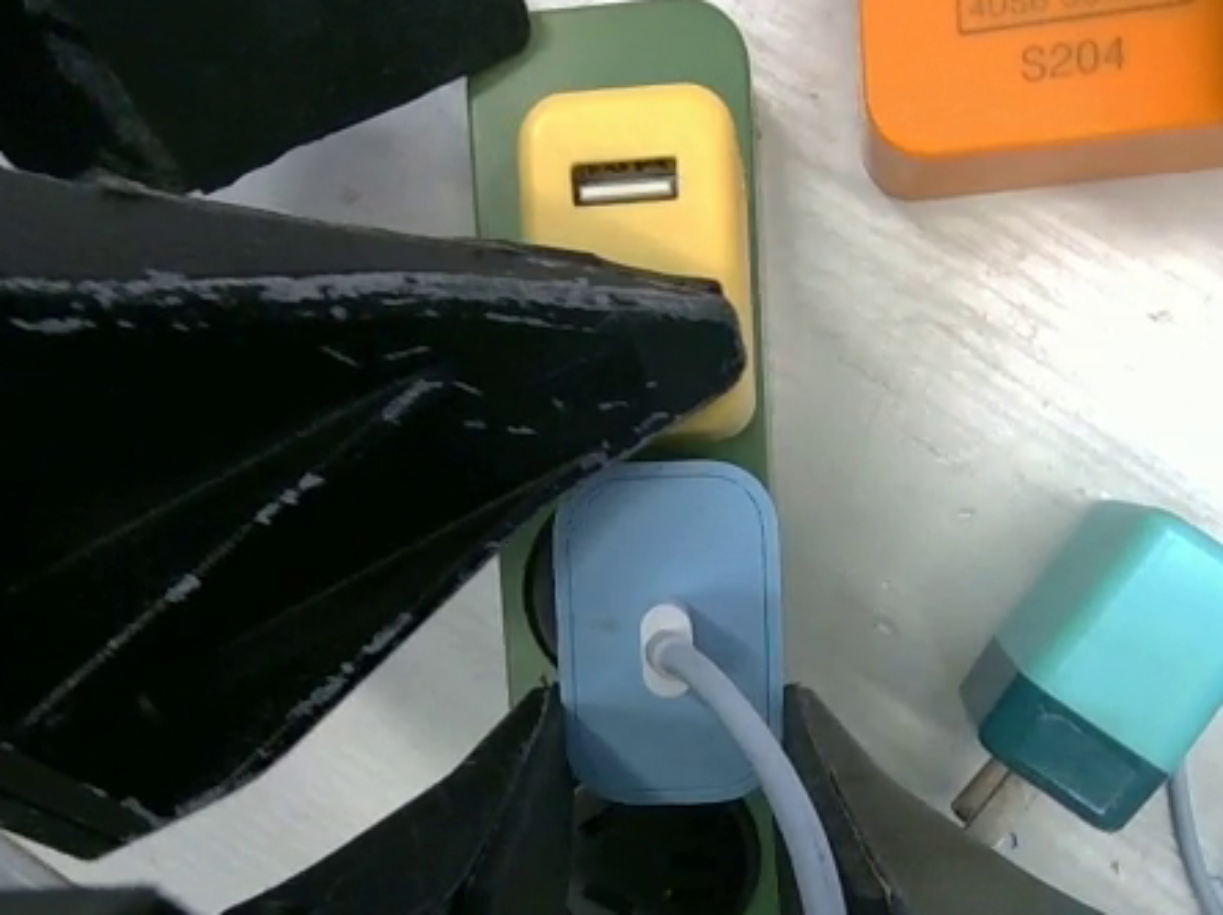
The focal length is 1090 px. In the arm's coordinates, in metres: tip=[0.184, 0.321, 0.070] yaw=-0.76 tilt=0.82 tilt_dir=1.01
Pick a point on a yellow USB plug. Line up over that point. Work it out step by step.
Yellow USB plug: pixel (636, 182)
Spot straight below the gripper: (674, 715)
Gap right in the image ≈ -0.002 m
Gap up in the image ≈ 0.067 m
Image right, in the arm's axes = (cos(yaw), sin(yaw)) = (cos(-0.76), sin(-0.76)) = (0.725, -0.689)
Image up, in the arm's axes = (-sin(yaw), cos(yaw)) = (0.689, 0.725)
Move = gap right * image right + gap up * image up = -0.002 * (0.725, -0.689) + 0.067 * (0.689, 0.725) = (0.045, 0.050) m
New position = tip + move = (0.184, 0.321) + (0.045, 0.050) = (0.229, 0.371) m
Length of the move = sqrt(0.045^2 + 0.050^2) = 0.067 m
Lined up before the move (within 0.02 m)? 0.067 >= 0.02, so no
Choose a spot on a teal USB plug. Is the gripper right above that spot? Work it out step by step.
Teal USB plug: pixel (1147, 622)
Spot straight below the gripper: (674, 715)
Gap right in the image ≈ 0.065 m
Gap up in the image ≈ 0.012 m
Image right, in the arm's axes = (cos(yaw), sin(yaw)) = (cos(-0.76), sin(-0.76)) = (0.725, -0.689)
Image up, in the arm's axes = (-sin(yaw), cos(yaw)) = (0.689, 0.725)
Move = gap right * image right + gap up * image up = 0.065 * (0.725, -0.689) + 0.012 * (0.689, 0.725) = (0.055, -0.036) m
New position = tip + move = (0.184, 0.321) + (0.055, -0.036) = (0.239, 0.285) m
Length of the move = sqrt(0.055^2 + (-0.036)^2) = 0.066 m
Lined up (within 0.02 m)? 0.066 >= 0.02, so no
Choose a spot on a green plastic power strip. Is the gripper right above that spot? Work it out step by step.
Green plastic power strip: pixel (641, 45)
Spot straight below the gripper: (674, 715)
Gap right in the image ≈ -0.012 m
Gap up in the image ≈ 0.101 m
Image right, in the arm's axes = (cos(yaw), sin(yaw)) = (cos(-0.76), sin(-0.76)) = (0.725, -0.689)
Image up, in the arm's axes = (-sin(yaw), cos(yaw)) = (0.689, 0.725)
Move = gap right * image right + gap up * image up = -0.012 * (0.725, -0.689) + 0.101 * (0.689, 0.725) = (0.061, 0.081) m
New position = tip + move = (0.184, 0.321) + (0.061, 0.081) = (0.245, 0.402) m
Length of the move = sqrt(0.061^2 + 0.081^2) = 0.101 m
Lined up (within 0.02 m)? 0.101 >= 0.02, so no
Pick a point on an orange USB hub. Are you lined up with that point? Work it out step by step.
Orange USB hub: pixel (1042, 45)
Spot straight below the gripper: (674, 715)
Gap right in the image ≈ 0.049 m
Gap up in the image ≈ 0.096 m
Image right, in the arm's axes = (cos(yaw), sin(yaw)) = (cos(-0.76), sin(-0.76)) = (0.725, -0.689)
Image up, in the arm's axes = (-sin(yaw), cos(yaw)) = (0.689, 0.725)
Move = gap right * image right + gap up * image up = 0.049 * (0.725, -0.689) + 0.096 * (0.689, 0.725) = (0.102, 0.036) m
New position = tip + move = (0.184, 0.321) + (0.102, 0.036) = (0.286, 0.357) m
Length of the move = sqrt(0.102^2 + 0.036^2) = 0.108 m
Lined up (within 0.02 m)? 0.108 >= 0.02, so no
